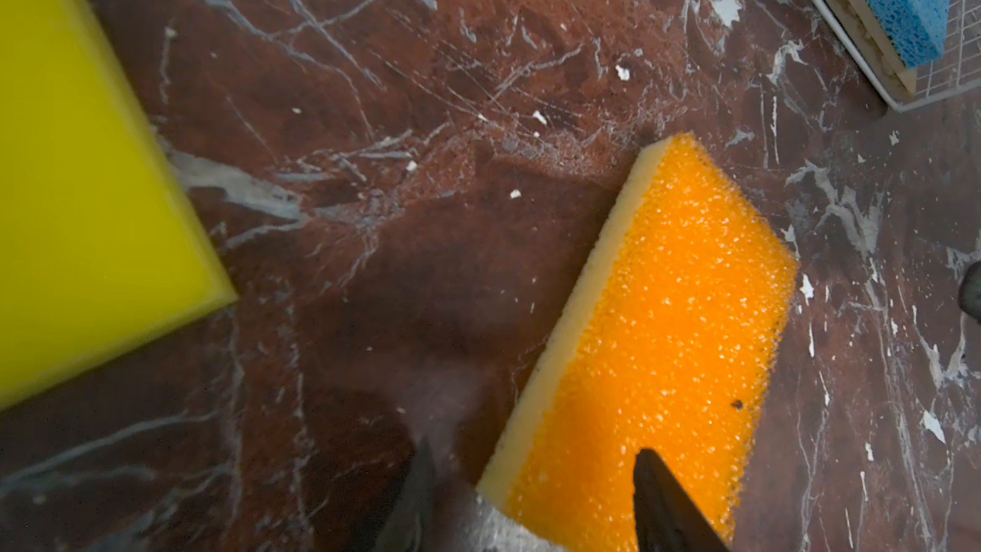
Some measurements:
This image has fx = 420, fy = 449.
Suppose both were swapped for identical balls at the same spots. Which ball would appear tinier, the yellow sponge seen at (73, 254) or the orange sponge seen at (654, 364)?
the orange sponge
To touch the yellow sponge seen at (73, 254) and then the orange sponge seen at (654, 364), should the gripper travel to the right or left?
right
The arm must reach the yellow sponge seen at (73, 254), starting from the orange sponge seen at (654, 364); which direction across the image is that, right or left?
left
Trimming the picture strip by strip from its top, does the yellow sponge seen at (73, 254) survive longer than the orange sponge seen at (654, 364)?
no
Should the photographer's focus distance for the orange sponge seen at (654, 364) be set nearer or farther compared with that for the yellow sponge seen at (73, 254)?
farther
